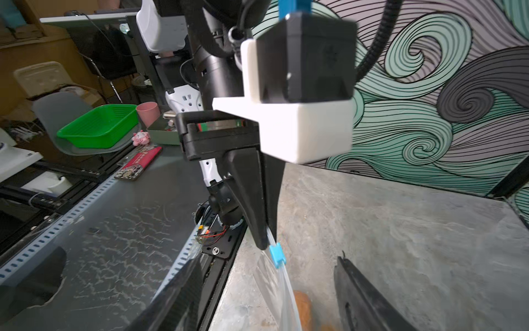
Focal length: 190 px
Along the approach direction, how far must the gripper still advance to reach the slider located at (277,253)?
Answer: 3.4 cm.
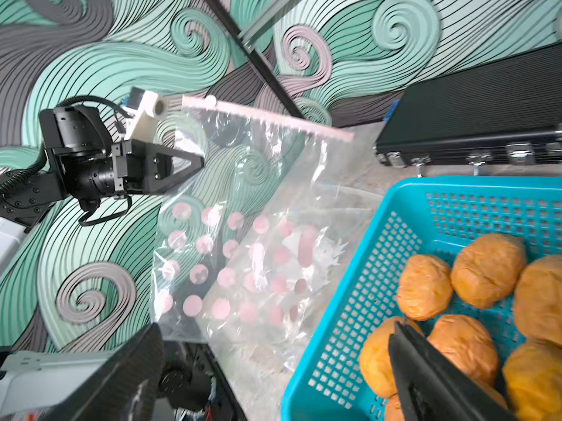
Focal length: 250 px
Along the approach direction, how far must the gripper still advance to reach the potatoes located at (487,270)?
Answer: 16.5 cm.
